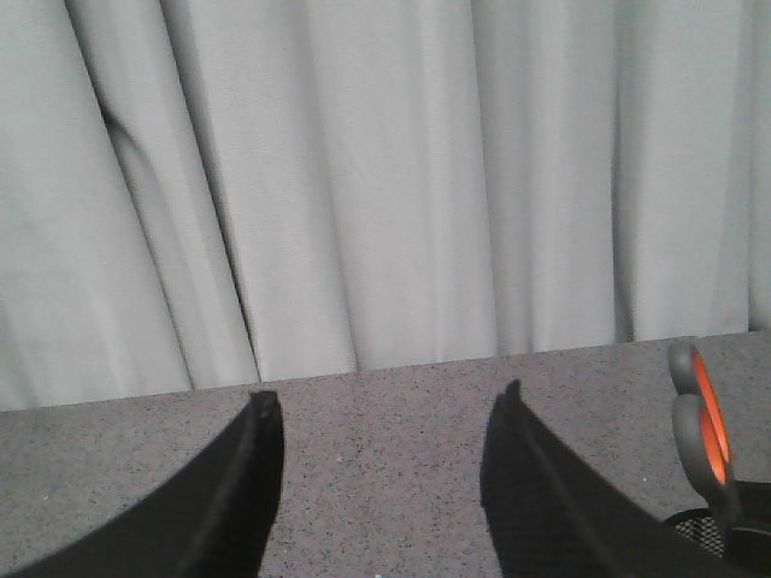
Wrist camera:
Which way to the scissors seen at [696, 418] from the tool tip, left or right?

right

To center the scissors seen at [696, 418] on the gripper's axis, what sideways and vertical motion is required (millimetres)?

right: 143 mm and down: 89 mm

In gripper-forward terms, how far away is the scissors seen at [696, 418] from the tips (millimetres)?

~132 mm

